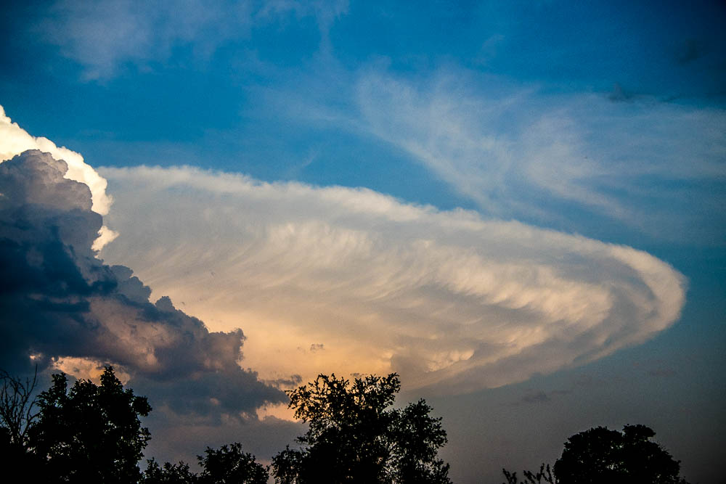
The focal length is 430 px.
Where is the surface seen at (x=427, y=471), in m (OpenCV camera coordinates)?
(6.35, 22.68, 42.19)

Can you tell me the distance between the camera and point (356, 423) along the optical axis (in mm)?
41344

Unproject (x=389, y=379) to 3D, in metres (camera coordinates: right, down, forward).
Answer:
(2.72, 14.15, 43.78)

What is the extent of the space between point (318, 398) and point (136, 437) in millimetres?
23477

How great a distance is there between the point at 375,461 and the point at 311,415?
25.4 ft

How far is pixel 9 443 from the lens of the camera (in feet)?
94.6

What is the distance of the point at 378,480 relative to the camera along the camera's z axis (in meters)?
39.5

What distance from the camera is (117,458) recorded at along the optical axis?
153 ft

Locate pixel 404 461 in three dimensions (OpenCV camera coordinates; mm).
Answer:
(4096, 21586, 41875)

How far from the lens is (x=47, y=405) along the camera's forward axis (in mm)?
45094

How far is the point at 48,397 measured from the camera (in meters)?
45.2

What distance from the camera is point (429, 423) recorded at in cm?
4450

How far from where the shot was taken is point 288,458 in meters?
42.6

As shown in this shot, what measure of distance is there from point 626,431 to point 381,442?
43948 mm

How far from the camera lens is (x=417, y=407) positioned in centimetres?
4478

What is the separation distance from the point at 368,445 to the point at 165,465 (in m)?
27.8
